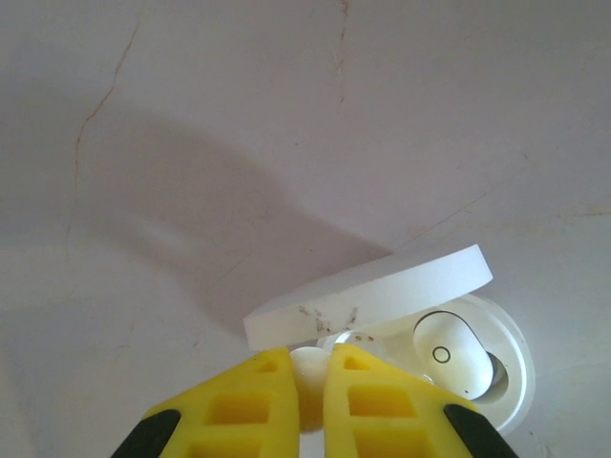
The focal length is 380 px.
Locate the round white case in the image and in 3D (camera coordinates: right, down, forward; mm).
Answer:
[511,377], at (48, 35, 88)

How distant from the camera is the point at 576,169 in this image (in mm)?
95

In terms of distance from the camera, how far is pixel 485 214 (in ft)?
0.348

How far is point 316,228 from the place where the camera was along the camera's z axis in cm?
13.2

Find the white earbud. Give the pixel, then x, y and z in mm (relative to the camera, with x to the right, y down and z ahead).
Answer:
(307, 373), at (0, 32, 82)

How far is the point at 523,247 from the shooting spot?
0.102 metres

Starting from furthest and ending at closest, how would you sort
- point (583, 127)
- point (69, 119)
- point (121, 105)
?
point (69, 119), point (121, 105), point (583, 127)

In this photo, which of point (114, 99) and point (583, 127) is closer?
point (583, 127)

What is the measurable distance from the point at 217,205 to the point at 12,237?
0.578 ft

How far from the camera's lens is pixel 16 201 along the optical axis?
0.237 m

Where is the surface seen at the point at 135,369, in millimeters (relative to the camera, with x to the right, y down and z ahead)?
(-84, 70, 183)

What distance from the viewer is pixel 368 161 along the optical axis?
0.123 m

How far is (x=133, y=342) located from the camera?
0.183 metres

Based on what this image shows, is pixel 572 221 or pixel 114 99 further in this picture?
pixel 114 99

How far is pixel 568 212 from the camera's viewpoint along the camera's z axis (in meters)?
0.096

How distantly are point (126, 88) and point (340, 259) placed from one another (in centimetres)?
13.8

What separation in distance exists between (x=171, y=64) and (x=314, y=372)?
0.486ft

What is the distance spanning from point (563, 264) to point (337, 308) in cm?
6.7

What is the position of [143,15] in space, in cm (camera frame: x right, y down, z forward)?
(-7.6, -10.0, 17.4)
